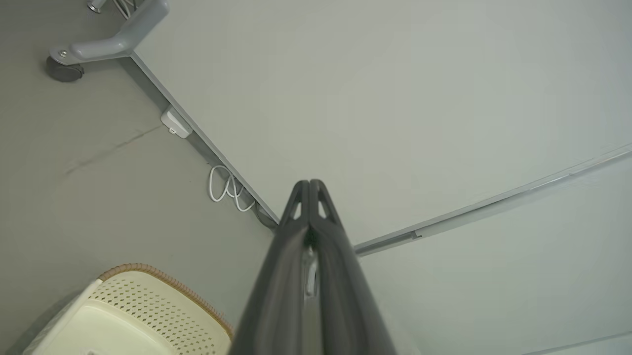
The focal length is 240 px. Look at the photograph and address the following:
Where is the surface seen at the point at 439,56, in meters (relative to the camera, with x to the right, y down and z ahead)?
(0.306, -0.281, 0.596)

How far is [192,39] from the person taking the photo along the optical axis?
619 millimetres

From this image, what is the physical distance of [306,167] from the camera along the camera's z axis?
786 mm

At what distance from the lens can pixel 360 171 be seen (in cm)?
77.6

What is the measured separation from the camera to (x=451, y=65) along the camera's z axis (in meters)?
0.602

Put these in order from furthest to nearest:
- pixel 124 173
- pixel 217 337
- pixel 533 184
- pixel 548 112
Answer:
pixel 533 184 → pixel 548 112 → pixel 124 173 → pixel 217 337

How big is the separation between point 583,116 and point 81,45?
1.277 metres

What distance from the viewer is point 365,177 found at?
0.788 metres

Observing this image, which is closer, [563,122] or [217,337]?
[217,337]

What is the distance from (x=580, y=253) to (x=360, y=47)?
1.130 m

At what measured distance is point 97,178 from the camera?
1.654 feet

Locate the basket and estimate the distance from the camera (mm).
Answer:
(143,315), 433 mm

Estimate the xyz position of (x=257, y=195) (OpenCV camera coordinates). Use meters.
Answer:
(-0.209, 0.093, 0.856)

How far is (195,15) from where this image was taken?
0.590m

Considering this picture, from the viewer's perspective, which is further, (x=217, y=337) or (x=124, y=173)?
(x=124, y=173)

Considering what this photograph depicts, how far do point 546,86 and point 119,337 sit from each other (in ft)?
3.609

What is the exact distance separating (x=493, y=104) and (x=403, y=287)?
814mm

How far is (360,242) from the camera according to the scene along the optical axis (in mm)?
937
